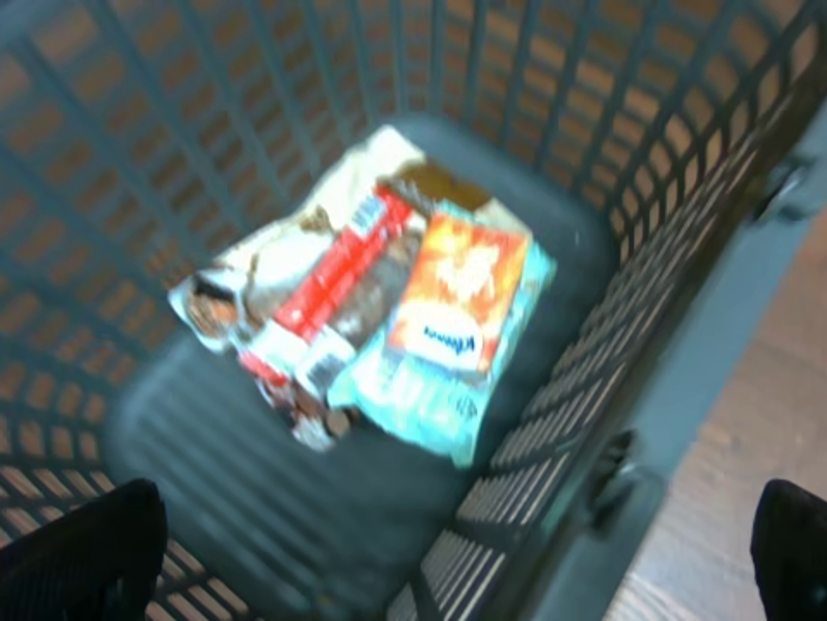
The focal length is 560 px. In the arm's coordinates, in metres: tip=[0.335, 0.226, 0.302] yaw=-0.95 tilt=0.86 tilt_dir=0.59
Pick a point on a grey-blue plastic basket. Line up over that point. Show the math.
Grey-blue plastic basket: pixel (124, 126)
Spot straight below the gripper: (429, 538)
Gap right in the picture ~ -0.160 m
Gap up in the picture ~ 0.187 m
Picture right, in the arm's axes = (cos(yaw), sin(yaw)) = (cos(-0.95), sin(-0.95)) = (0.582, -0.813)
Picture up, in the arm's axes = (-sin(yaw), cos(yaw)) = (0.813, 0.582)
Move = gap right * picture right + gap up * picture up = -0.160 * (0.582, -0.813) + 0.187 * (0.813, 0.582) = (0.059, 0.239) m
New position = tip + move = (0.335, 0.226) + (0.059, 0.239) = (0.394, 0.465) m
Length of the move = sqrt(0.059**2 + 0.239**2) = 0.246 m
Lined up to begin with (within 0.02 m)? 0.246 >= 0.02, so no
